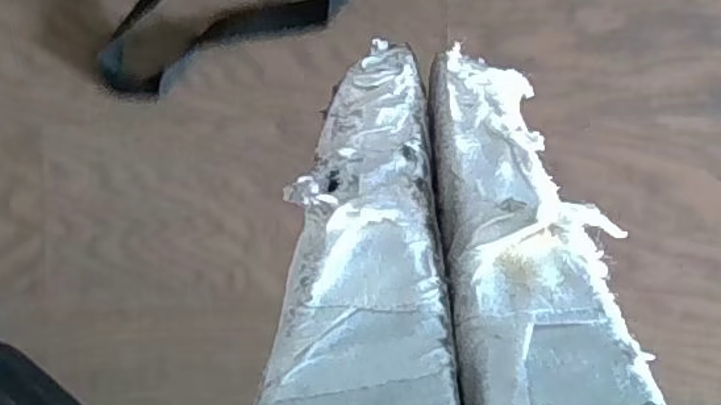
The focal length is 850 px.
Based on this photo, what's the distance between the spot at (x=262, y=172) and the spot at (x=11, y=133)? Measure in centimetres. Return JSON.

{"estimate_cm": 19.4}

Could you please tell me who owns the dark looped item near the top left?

The photo can't show who owns it, so I can't tell.

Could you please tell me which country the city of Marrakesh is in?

Morocco

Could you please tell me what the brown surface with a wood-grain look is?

It looks like a wooden or wood-effect floor.

What's the 3D distance the spot at (x=538, y=49) to the spot at pixel (x=221, y=28)? Measure in centimetres. Return JSON.

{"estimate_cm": 23.1}

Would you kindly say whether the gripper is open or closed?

The gripper is closed, or very nearly so, with its two fingers side by side.

